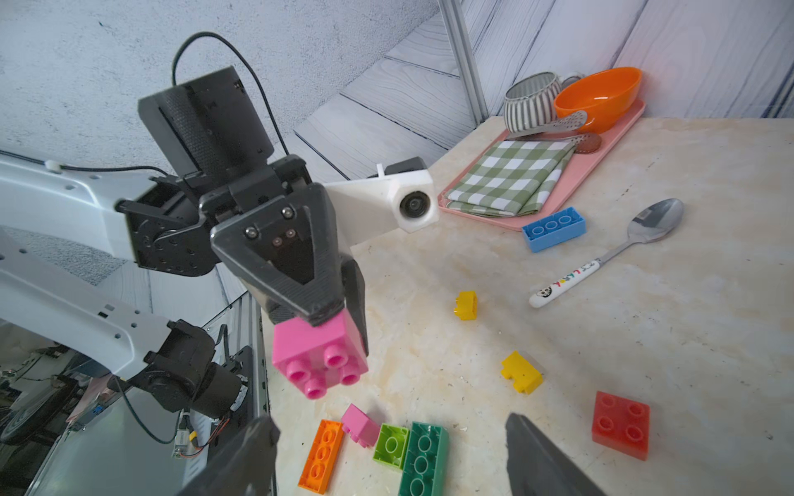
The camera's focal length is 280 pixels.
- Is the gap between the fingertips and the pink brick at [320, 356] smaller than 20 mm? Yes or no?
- no
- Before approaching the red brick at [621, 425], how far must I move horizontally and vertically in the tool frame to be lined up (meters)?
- 0.166 m to the right, 0.100 m down
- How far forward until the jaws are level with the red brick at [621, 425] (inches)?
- 2.8 in
